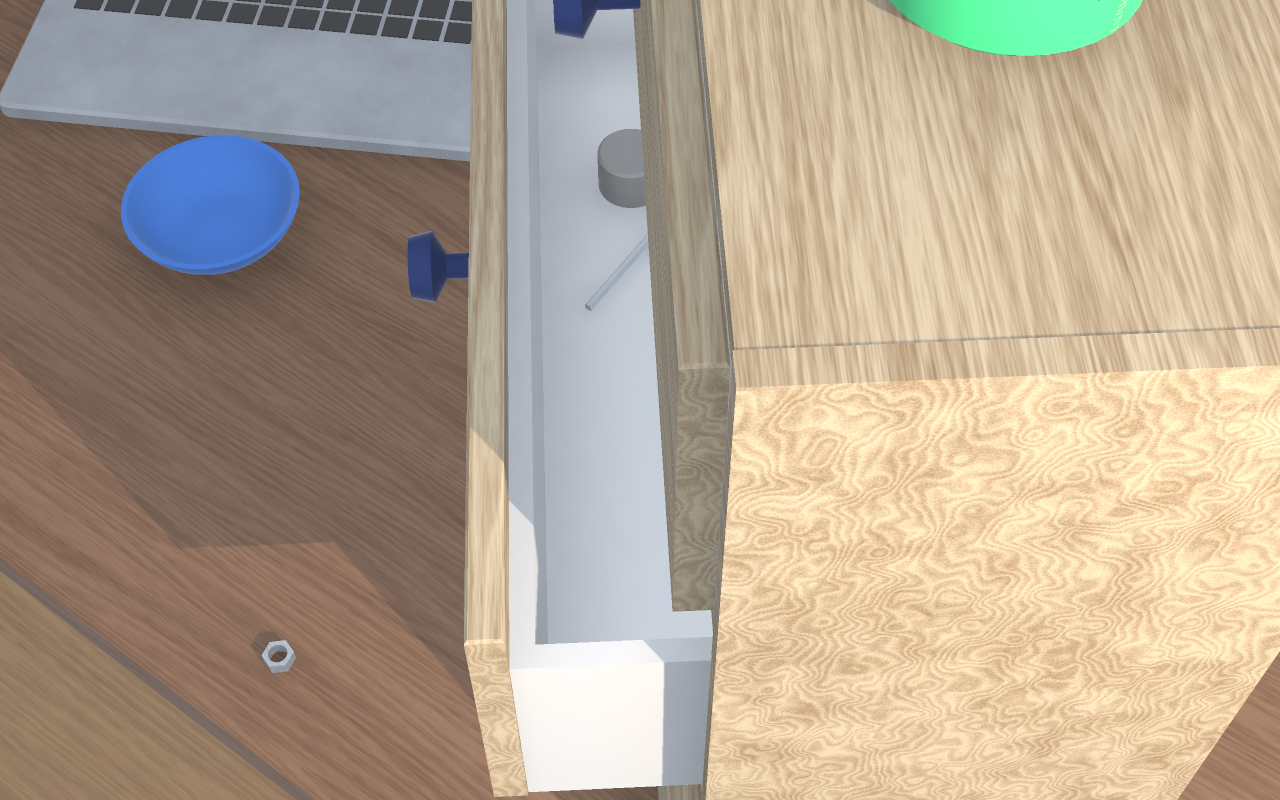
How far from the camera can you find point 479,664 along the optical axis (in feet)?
1.675

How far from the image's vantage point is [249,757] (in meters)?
0.781

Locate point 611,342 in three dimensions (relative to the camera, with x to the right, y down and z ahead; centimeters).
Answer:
(-1.2, -2.4, 71.0)

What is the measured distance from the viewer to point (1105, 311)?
382 millimetres

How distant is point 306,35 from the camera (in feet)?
3.315

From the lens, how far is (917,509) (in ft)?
1.367

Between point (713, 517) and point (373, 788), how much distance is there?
0.368 metres

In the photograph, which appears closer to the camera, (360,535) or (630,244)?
(630,244)

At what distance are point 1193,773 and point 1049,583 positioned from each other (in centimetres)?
16.0

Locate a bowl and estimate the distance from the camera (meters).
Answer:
(211, 204), 0.945 meters

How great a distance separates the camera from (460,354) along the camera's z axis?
2.922 ft

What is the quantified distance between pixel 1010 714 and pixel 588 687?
131 mm

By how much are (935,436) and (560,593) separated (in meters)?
0.279

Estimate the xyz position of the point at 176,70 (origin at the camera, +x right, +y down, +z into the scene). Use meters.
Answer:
(-0.273, -0.194, 0.994)

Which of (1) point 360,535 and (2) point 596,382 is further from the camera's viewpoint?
(1) point 360,535

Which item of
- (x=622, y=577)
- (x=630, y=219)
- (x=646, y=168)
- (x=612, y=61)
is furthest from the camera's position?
(x=612, y=61)

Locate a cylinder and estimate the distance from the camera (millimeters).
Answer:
(622, 169), 736 millimeters

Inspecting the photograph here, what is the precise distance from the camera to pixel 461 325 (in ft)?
2.958

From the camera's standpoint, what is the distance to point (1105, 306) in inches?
15.07
